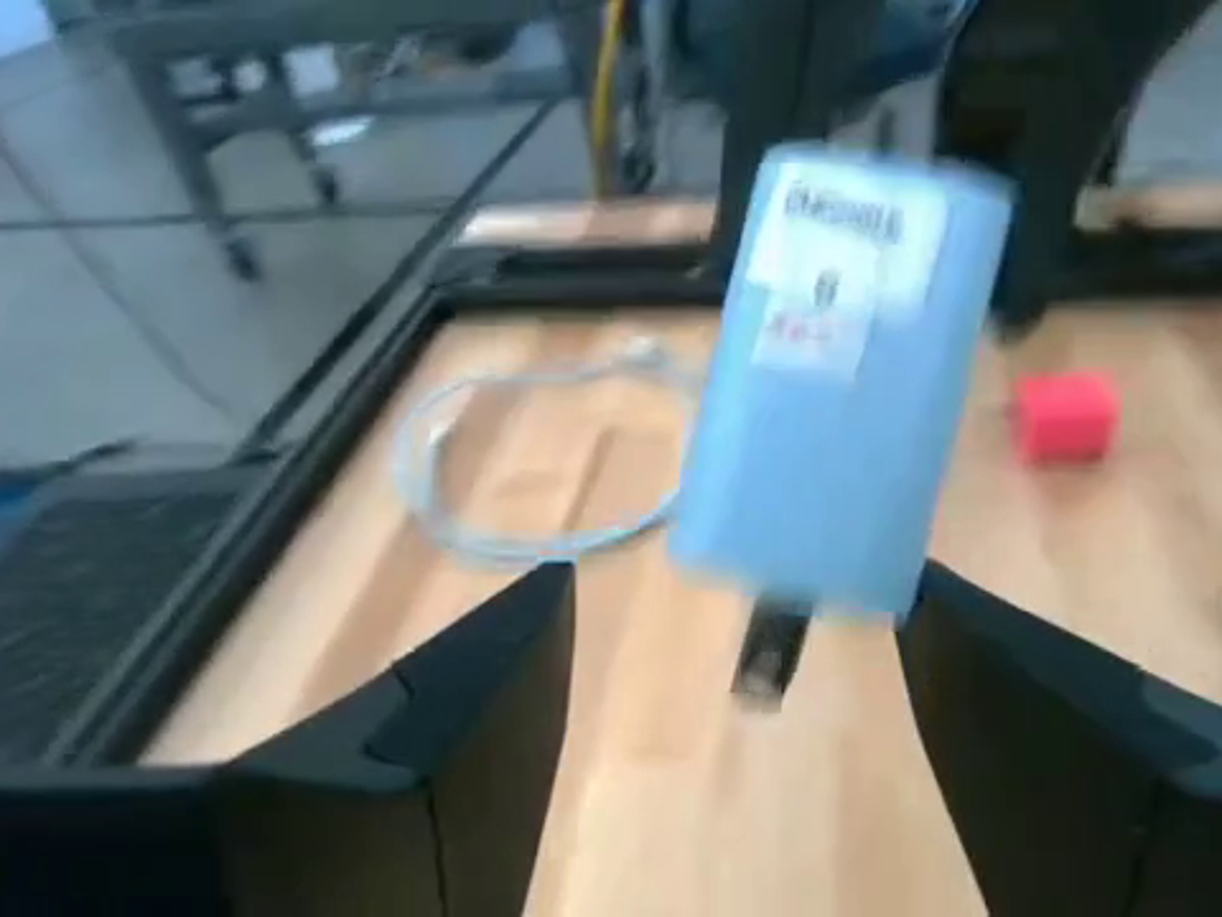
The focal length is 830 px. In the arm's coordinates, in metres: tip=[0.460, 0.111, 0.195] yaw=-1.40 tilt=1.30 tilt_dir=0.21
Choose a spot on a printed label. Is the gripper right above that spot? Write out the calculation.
Printed label: pixel (826, 250)
Where the gripper would land: (742, 611)
Error right in the image ≈ 0.015 m
Error up in the image ≈ 0.018 m
Image right, in the arm's axes = (cos(yaw), sin(yaw)) = (cos(-1.40), sin(-1.40)) = (0.170, -0.985)
Image up, in the arm's axes = (-sin(yaw), cos(yaw)) = (0.985, 0.170)
Move = error right · image right + error up · image up = 0.015 · (0.170, -0.985) + 0.018 · (0.985, 0.170) = (0.020, -0.012) m
Target = tip + move = (0.460, 0.111) + (0.020, -0.012) = (0.480, 0.099) m
Distance to move = √(0.020² + (-0.012)²) = 0.023 m
Lined up (within 0.02 m)? 0.023 ≥ 0.02, so no
